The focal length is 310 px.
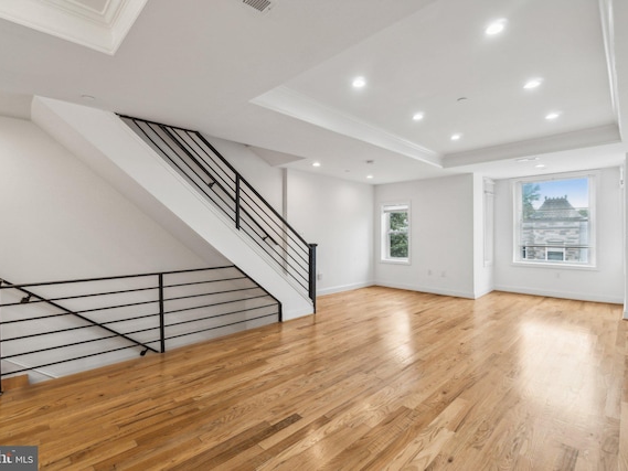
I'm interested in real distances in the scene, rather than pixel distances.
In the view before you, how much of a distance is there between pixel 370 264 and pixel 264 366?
16.9ft

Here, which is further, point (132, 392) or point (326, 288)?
point (326, 288)

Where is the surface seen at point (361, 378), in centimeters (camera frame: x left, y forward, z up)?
(-43, 284, -131)

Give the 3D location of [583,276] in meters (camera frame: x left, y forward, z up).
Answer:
(-5.22, 6.01, -0.79)

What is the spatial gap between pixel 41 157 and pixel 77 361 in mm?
2500

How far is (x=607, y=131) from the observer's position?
4150mm

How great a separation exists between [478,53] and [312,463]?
3.18 m

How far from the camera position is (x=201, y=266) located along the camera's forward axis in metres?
4.75

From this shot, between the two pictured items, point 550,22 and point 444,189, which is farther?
point 444,189

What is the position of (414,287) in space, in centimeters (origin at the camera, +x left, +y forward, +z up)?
(-232, 715, -120)

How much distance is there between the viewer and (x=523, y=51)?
2476 millimetres

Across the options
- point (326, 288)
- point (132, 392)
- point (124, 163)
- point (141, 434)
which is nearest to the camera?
point (141, 434)

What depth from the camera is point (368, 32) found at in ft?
6.36

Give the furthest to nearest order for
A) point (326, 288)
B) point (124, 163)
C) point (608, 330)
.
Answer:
1. point (326, 288)
2. point (608, 330)
3. point (124, 163)

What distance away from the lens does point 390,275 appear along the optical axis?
300 inches

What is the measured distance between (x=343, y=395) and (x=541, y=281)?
5.95 m

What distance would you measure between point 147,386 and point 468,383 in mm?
2824

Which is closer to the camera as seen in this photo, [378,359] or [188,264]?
[378,359]

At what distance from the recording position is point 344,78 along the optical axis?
9.68ft

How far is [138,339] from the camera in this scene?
4.34 metres

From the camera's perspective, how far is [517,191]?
677 cm

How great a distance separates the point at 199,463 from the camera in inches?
70.5

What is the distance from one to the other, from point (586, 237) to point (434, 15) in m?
6.16
